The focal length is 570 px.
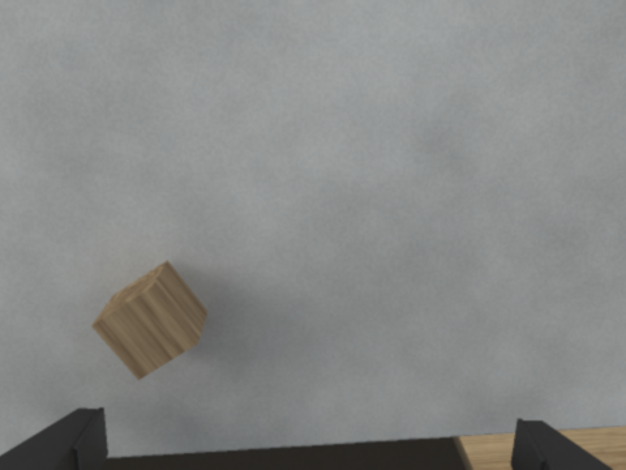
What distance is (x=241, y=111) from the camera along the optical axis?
132 millimetres

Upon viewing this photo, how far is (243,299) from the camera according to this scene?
146 mm

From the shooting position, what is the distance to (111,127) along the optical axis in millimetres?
132

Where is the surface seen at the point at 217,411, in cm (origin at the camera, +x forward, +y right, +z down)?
(15.6, -2.6, 4.9)

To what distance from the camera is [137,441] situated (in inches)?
6.23

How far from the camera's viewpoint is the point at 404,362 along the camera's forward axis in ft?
0.506

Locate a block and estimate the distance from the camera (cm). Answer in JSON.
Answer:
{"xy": [151, 320], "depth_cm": 12.8}

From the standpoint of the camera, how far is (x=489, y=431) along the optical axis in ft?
0.532

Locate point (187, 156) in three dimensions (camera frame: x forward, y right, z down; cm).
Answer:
(13.5, -3.0, -1.9)

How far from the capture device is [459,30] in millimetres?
128

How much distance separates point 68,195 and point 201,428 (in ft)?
0.238

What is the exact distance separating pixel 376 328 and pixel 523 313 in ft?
0.131

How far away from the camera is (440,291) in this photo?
0.148m

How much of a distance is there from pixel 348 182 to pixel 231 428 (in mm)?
77
